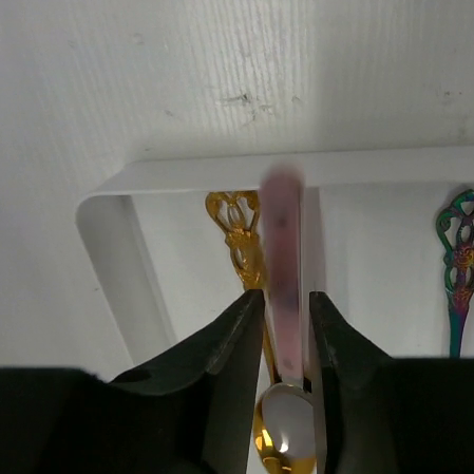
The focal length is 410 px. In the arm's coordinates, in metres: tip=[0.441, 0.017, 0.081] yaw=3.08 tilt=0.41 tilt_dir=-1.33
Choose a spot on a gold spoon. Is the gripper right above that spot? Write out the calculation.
Gold spoon: pixel (288, 466)
Spot straight below the gripper: (291, 276)
Error right in the image ≈ -0.004 m
Error up in the image ≈ -0.140 m
Image right, in the arm's axes = (cos(yaw), sin(yaw)) = (cos(3.08), sin(3.08)) = (-0.998, 0.062)
Image up, in the arm's axes = (-sin(yaw), cos(yaw)) = (-0.062, -0.998)
Move = error right * image right + error up * image up = -0.004 * (-0.998, 0.062) + (-0.140) * (-0.062, -0.998) = (0.013, 0.139) m
Target = tip + move = (0.441, 0.017) + (0.013, 0.139) = (0.454, 0.156) m
Length of the move = sqrt(0.013^2 + 0.139^2) = 0.140 m
Lined up (within 0.02 m)? 0.140 >= 0.02, so no
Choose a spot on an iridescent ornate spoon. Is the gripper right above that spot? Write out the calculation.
Iridescent ornate spoon: pixel (462, 258)
Spot straight below the gripper: (291, 276)
Error right in the image ≈ 0.074 m
Error up in the image ≈ -0.005 m (measured parallel to the ground, though from here the point appears above the landing spot)
Image right, in the arm's axes = (cos(yaw), sin(yaw)) = (cos(3.08), sin(3.08)) = (-0.998, 0.062)
Image up, in the arm's axes = (-sin(yaw), cos(yaw)) = (-0.062, -0.998)
Move = error right * image right + error up * image up = 0.074 * (-0.998, 0.062) + (-0.005) * (-0.062, -0.998) = (-0.074, 0.010) m
Target = tip + move = (0.441, 0.017) + (-0.074, 0.010) = (0.367, 0.027) m
Length of the move = sqrt((-0.074)^2 + 0.010^2) = 0.075 m
Lined up (within 0.02 m)? 0.075 >= 0.02, so no
